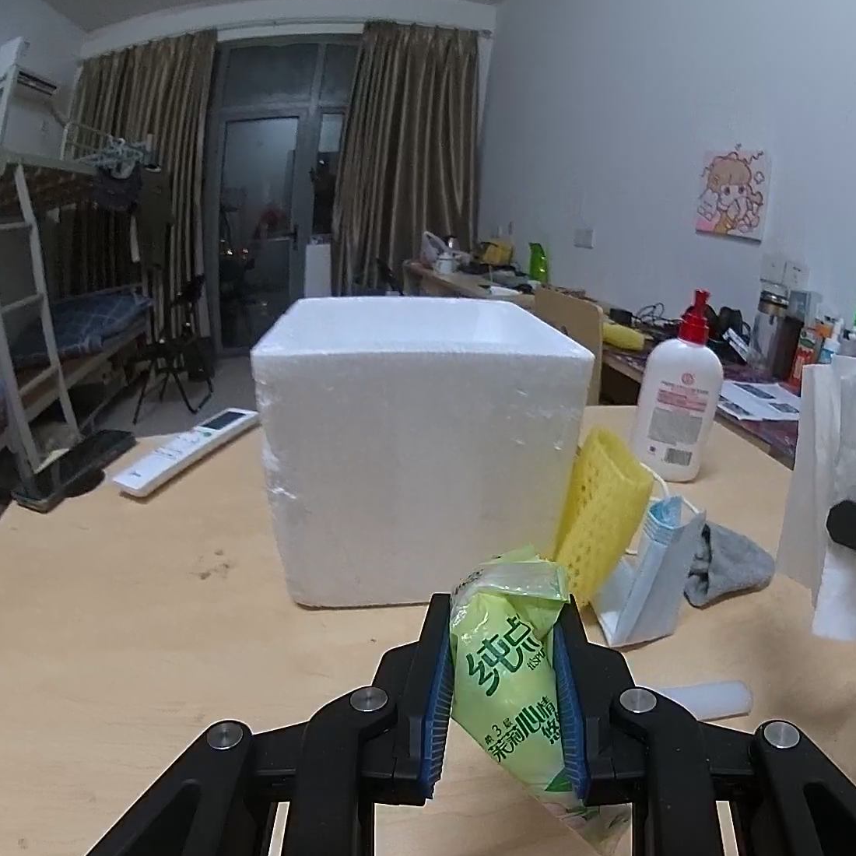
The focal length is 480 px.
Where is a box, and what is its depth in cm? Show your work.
Location: (420, 442)
Opposite edges: (261, 456), (576, 443)
Size in pixels = √((576 − 261)² + (456 − 443)²) = 315 px
Physical size ≈ 16.6 cm
Depth = focal length × physical size ÷ size in pixels = 480 × 16.6 ÷ 315 = 25.3 cm
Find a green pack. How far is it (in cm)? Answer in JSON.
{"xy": [525, 675], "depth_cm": 9.6}
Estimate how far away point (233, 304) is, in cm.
309.4
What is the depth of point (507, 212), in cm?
274.4
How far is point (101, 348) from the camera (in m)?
1.935
